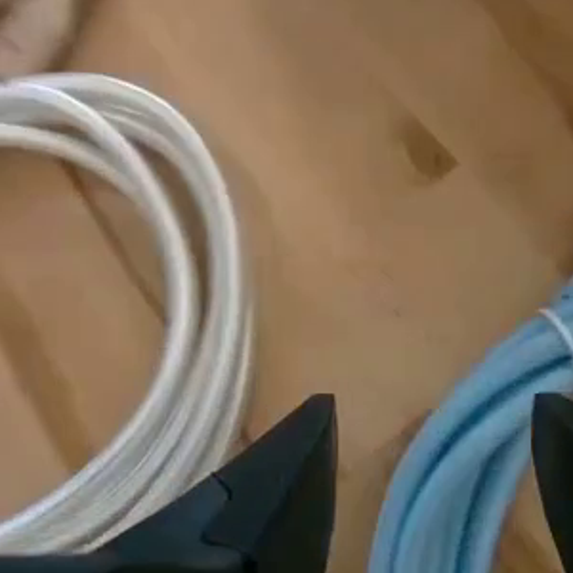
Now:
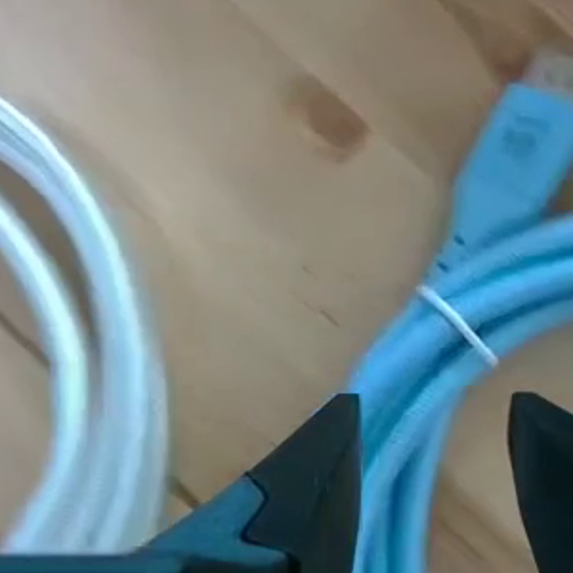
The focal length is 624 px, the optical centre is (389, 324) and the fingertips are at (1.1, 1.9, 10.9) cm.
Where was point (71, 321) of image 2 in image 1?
[189, 287]
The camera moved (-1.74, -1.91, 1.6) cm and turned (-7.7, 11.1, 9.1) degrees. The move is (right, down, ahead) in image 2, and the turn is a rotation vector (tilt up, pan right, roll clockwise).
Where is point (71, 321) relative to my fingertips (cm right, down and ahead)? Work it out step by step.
In image 1: (189, 287)
Lens distortion: small
With the camera's turn undone = (189, 287) rotated by (7.7, -11.1, -9.1) degrees = (30, 241)
Shift in y = 241 − 321 = -80 px
Pixels from centre = 241 − 324 = -83 px
Depth = (focal length × move down − pixels from centre × move ahead) ÷ shift = (624 × (-1.91) − (-83) × 1.6) ÷ (-80) = (-1191.84 − (-132.8)) ÷ (-80) = -1059.04 ÷ (-80) = 13.2 cm
Right of the camera = (x − centre x) × depth ÷ focal length = (71 − 389) × 13.2 ÷ 624 = -6.7 cm
Down from the camera = (y − centre y) × depth ÷ focal length = (321 − 324) × 13.2 ÷ 624 = -0.1 cm
Offset = (right, down, depth) − fingertips = (-6.7, -0.1, 13.2) − (1.1, 1.9, 10.9) = (-7.8, -2.0, 2.3) cm
Between the fingers? no
